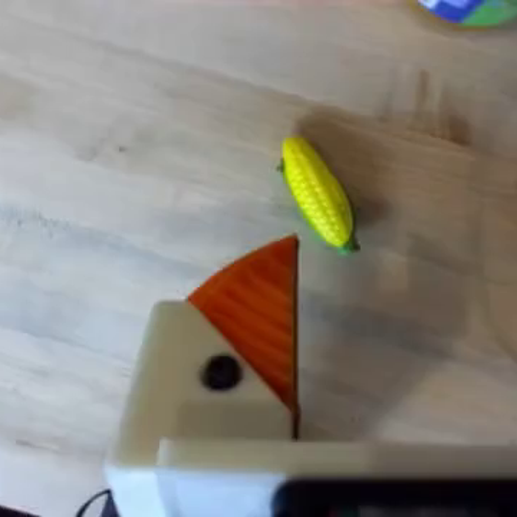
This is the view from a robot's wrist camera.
What's the grasp width for the small yellow toy vegetable at pixel (319,193)?
3.6 centimetres
Estimate the actual length of the small yellow toy vegetable at pixel (319,193).
9.6 centimetres
What's the camera's distance to the pale wooden table at pixel (19,216)?
39.6 centimetres
